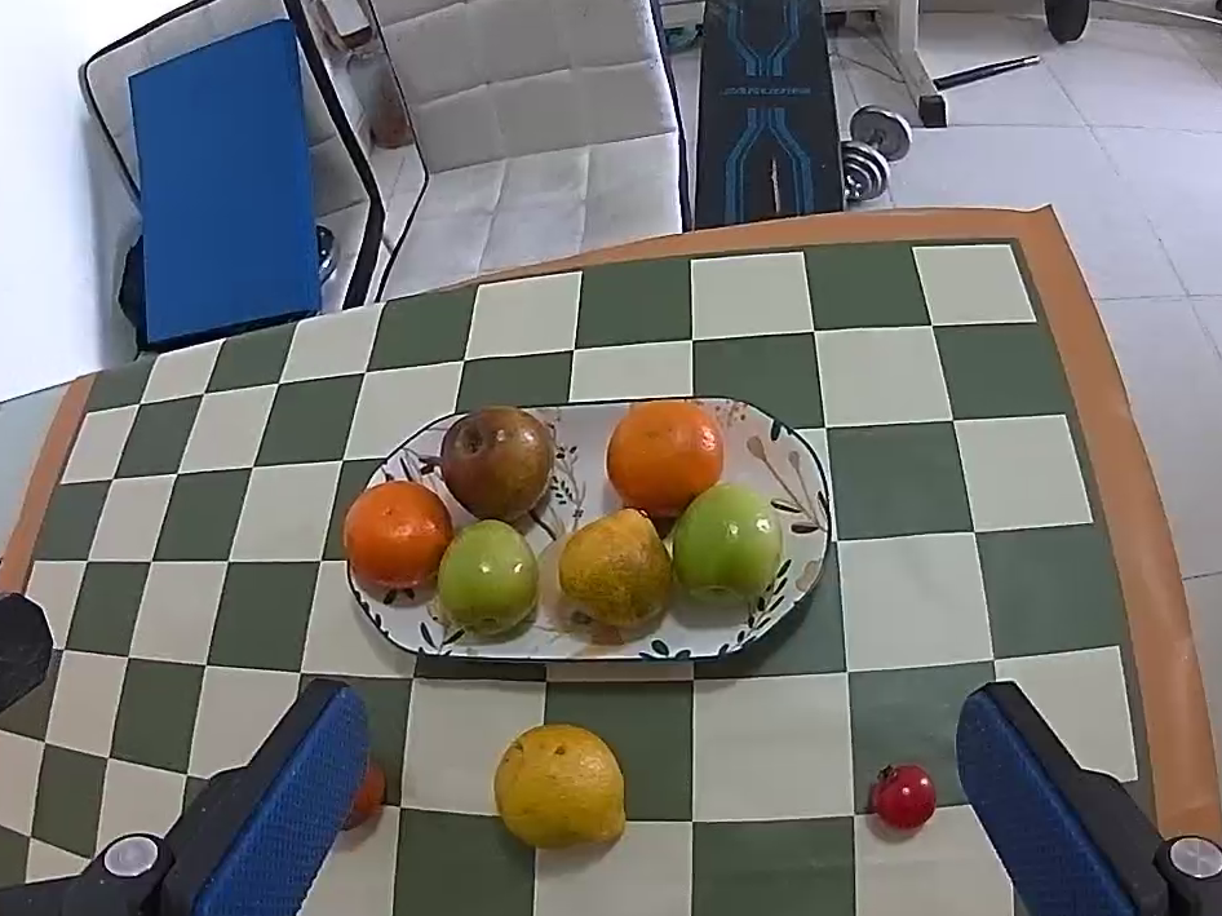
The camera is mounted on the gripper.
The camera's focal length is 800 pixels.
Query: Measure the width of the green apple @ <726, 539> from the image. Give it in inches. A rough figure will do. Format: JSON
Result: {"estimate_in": 2}
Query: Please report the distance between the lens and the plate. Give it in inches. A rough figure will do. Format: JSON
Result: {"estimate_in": 18}
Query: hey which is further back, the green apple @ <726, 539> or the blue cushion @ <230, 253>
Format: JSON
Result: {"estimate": "blue cushion"}
